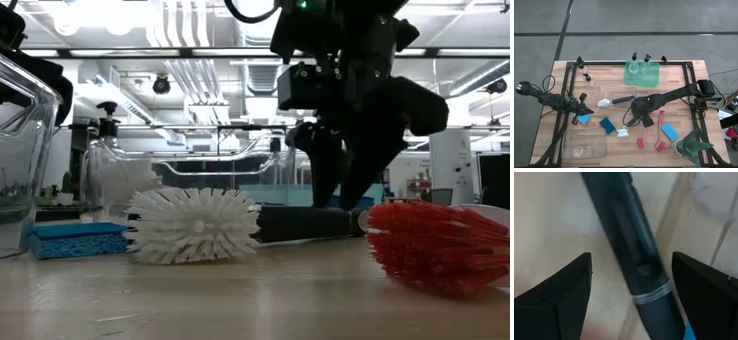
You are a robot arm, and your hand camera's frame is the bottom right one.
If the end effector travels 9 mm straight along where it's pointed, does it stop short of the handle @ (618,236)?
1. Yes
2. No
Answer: 1.
